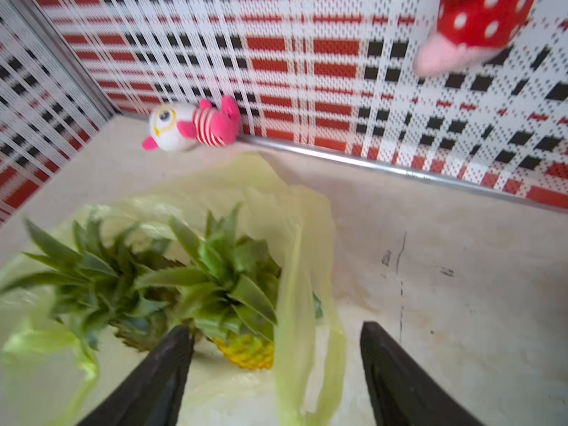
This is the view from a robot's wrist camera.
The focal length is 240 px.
In the real scene, point column 175, row 321 and point column 280, row 114 are separated by 16.9 in, point to point.
Measured point to point, point column 65, row 96 and point column 526, row 136 are 37.4 in apart.
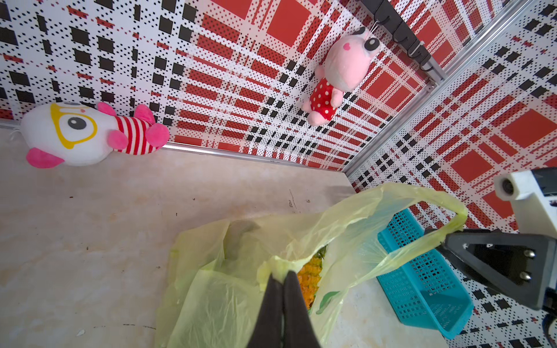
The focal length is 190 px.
In the real scene, point column 414, row 155 and point column 268, row 102 are separated by 22.3 in, point to point.
Measured point to point, point column 170, row 99 and point column 438, row 182 are 32.5 in apart.
